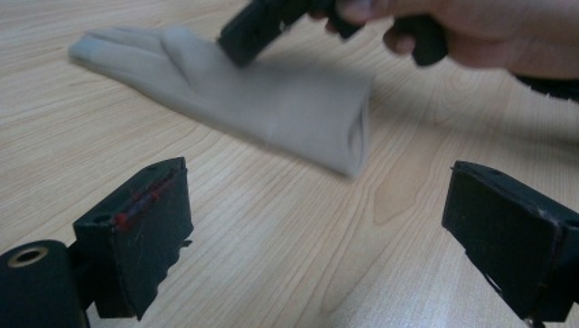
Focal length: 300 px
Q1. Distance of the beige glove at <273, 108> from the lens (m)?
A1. 0.210 meters

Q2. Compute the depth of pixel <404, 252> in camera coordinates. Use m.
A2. 0.154 meters

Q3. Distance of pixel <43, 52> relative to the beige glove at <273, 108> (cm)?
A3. 19.6 centimeters

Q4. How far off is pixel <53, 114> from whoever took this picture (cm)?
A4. 18.9 centimeters

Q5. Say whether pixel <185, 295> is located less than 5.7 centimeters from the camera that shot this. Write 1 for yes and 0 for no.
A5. 0

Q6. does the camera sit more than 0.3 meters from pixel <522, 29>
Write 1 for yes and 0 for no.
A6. 0

